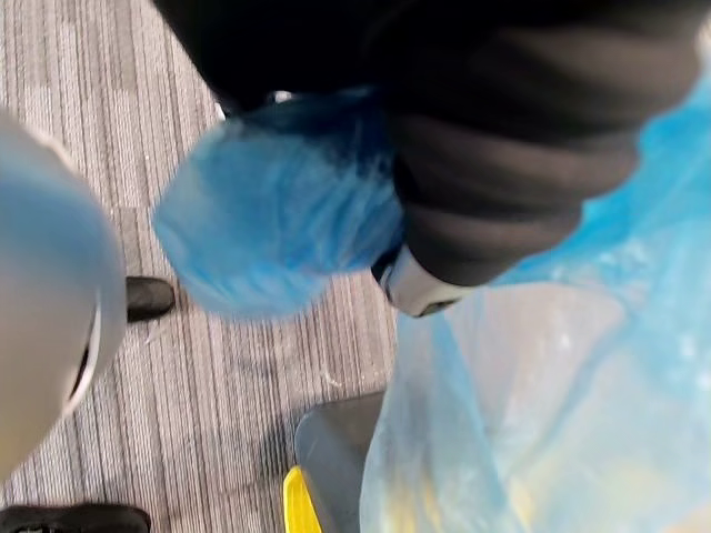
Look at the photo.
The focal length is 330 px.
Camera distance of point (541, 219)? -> 0.065 metres
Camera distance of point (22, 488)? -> 0.441 metres
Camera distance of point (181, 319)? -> 0.533 metres
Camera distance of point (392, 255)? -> 0.100 metres
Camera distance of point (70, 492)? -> 0.464 metres
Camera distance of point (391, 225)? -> 0.094 metres
